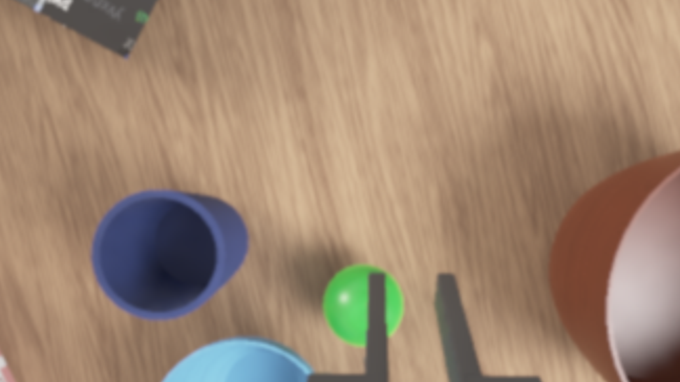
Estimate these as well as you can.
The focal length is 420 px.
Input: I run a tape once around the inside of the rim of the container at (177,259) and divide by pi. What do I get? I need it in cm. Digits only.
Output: 5.0
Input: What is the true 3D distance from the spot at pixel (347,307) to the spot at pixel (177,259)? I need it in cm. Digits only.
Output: 9.8
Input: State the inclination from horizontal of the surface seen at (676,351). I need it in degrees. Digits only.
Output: 0
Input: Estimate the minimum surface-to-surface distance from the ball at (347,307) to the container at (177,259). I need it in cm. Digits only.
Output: 4.6
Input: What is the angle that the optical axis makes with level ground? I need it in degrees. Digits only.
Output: 87
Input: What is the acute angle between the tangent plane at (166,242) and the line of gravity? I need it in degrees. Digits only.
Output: 88
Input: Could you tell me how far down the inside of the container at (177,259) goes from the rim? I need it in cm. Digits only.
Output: 4.2
